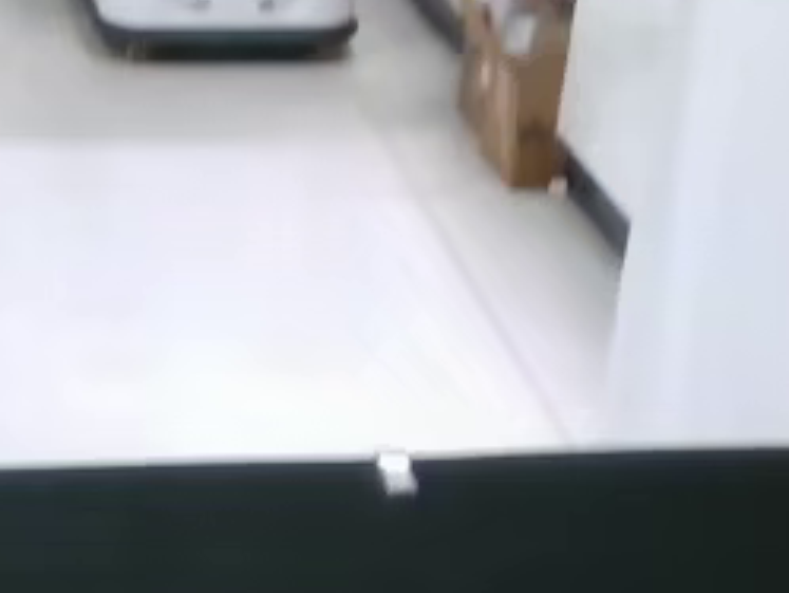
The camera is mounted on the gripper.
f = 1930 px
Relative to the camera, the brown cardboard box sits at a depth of 353.6 cm.
